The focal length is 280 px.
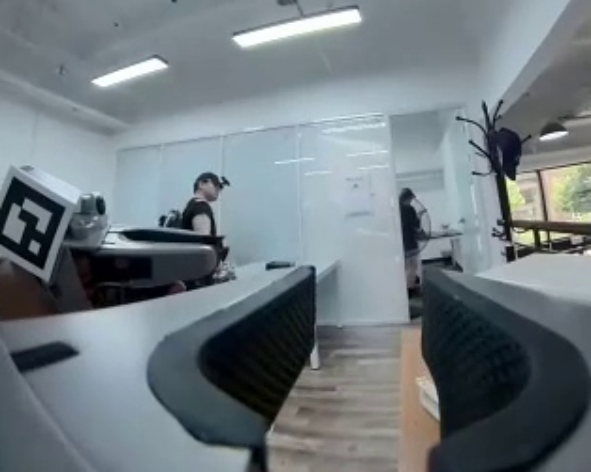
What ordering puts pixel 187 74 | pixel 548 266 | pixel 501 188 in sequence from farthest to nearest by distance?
pixel 187 74, pixel 501 188, pixel 548 266

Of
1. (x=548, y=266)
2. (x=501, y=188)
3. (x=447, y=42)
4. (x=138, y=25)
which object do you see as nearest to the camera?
(x=548, y=266)

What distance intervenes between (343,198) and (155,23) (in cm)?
320.5

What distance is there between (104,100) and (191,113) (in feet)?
6.16

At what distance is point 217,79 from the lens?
11.932 feet

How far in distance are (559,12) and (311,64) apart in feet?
9.47

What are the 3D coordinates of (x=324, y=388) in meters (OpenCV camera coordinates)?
(0.168, 1.111, 2.104)

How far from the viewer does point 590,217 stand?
4.18 meters

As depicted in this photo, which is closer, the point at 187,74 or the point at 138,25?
the point at 138,25

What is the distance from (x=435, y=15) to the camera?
2.31 metres

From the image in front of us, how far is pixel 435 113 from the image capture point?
281.7 centimetres

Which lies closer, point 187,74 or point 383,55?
point 383,55

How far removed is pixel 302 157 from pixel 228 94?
1.44 metres

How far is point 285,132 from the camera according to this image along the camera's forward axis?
3.30 meters

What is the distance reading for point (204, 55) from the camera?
11.141ft

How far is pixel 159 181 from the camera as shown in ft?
13.06

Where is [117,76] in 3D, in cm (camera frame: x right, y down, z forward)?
(-213.7, -161.3, 277.6)

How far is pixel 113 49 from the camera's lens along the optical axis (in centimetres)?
330.0

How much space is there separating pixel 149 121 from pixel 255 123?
6.196 ft

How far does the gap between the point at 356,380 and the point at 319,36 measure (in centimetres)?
347.9

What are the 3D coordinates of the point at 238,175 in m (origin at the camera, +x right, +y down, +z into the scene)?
(-0.724, -0.714, 3.545)

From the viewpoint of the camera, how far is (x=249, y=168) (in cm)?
348.9
